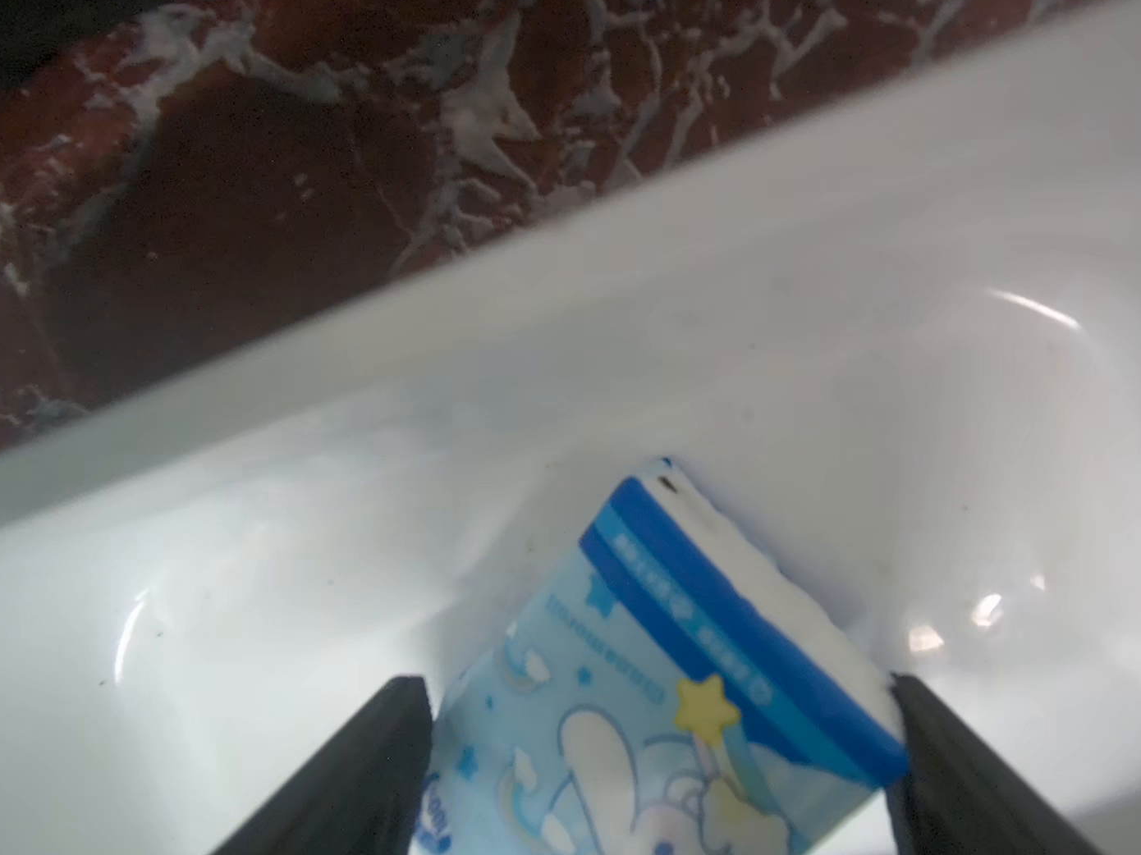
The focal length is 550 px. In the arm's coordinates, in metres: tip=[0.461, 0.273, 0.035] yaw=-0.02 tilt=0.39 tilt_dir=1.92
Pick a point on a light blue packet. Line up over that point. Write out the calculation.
Light blue packet: at (642, 713)
Spot straight below the gripper: (652, 702)
Gap right in the image ≈ 0.001 m
Gap up in the image ≈ 0.007 m
Image right, in the arm's axes = (cos(yaw), sin(yaw)) = (cos(-0.02), sin(-0.02)) = (1.000, -0.020)
Image up, in the arm's axes = (-sin(yaw), cos(yaw)) = (0.020, 1.000)
Move = gap right × image right + gap up × image up = 0.001 × (1.000, -0.020) + 0.007 × (0.020, 1.000) = (0.001, 0.007) m
New position = tip + move = (0.461, 0.273) + (0.001, 0.007) = (0.462, 0.280) m
Distance to move = √(0.001² + 0.007²) = 0.007 m
Lined up to begin with (within 0.02 m)? 0.007 < 0.02, so yes
